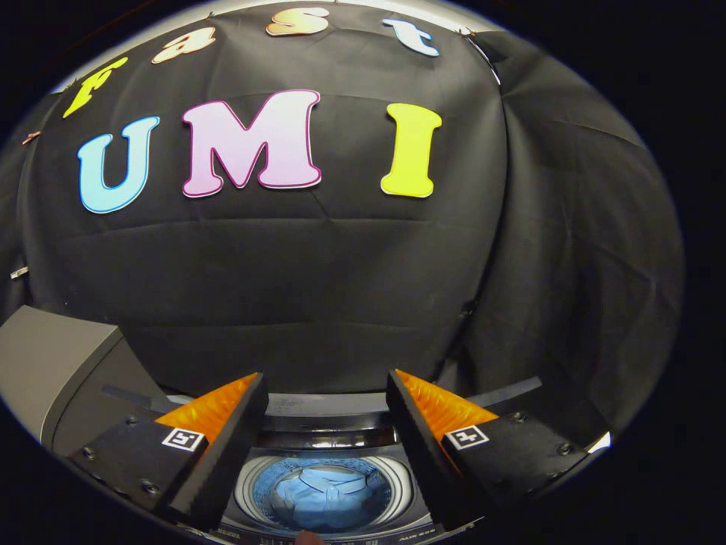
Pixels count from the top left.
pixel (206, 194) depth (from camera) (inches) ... 19.5
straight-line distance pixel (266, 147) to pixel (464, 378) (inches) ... 41.6
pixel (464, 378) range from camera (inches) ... 31.9
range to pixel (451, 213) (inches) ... 26.1
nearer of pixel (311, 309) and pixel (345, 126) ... pixel (345, 126)
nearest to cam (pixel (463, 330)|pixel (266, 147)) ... pixel (266, 147)
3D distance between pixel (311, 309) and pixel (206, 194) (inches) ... 17.8
